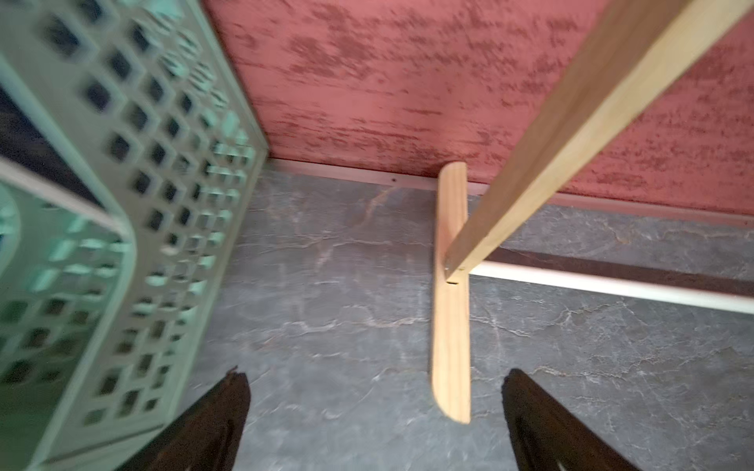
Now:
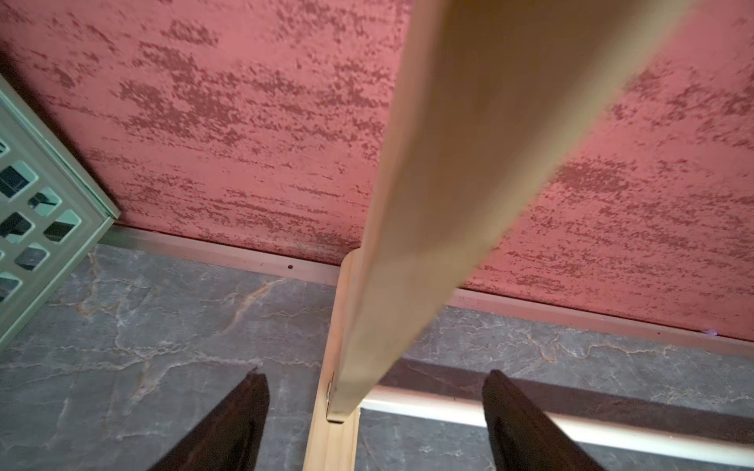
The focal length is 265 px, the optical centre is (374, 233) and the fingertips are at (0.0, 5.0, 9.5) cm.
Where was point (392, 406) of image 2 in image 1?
[490, 271]
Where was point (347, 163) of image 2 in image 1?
[455, 83]
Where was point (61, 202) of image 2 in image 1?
[247, 139]
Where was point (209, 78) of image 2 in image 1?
[357, 24]
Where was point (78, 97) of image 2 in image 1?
[258, 56]
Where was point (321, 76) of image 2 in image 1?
[449, 9]
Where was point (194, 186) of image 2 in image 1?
[327, 118]
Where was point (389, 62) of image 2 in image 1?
out of view
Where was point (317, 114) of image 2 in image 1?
[439, 42]
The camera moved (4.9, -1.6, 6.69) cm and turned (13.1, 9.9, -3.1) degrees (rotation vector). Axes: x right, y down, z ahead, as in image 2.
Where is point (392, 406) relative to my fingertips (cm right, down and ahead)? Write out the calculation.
Match in image 1: (490, 271)
Lens distortion: small, but non-square pixels can throw off triangulation
Estimated depth ~ 17.1 cm
Right of the camera ~ 1.1 cm
Down from the camera ~ 10.5 cm
From the fingertips = (right, down, depth) - fingertips = (1.1, 10.5, 17.1) - (0.0, 5.0, 9.5) = (1.1, 5.5, 7.6) cm
Between the fingers? no
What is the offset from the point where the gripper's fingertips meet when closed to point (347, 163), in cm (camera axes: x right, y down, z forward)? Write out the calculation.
Match in image 1: (455, 83)
Lens distortion: small
With the camera's turn undone = (455, 83) rotated by (-13.1, -9.9, 3.1) degrees = (407, 162)
Shift in x = 407 - 347 = 60 px
Pixels from centre = 407 - 374 = 33 px
Depth = (focal length * move right - pixels from centre * move ahead) / shift = (265 * 4.9 - 33 * 6.69) / 60 = (1298.5 - 220.77) / 60 = 1077.73 / 60 = 18.0 cm
Right of the camera ~ -1.8 cm
Down from the camera ~ -4.4 cm
From the fingertips = (right, down, depth) - fingertips = (-1.8, -4.4, 18.0) - (0.0, 5.0, 9.5) = (-1.8, -9.4, 8.5) cm
Between the fingers? no
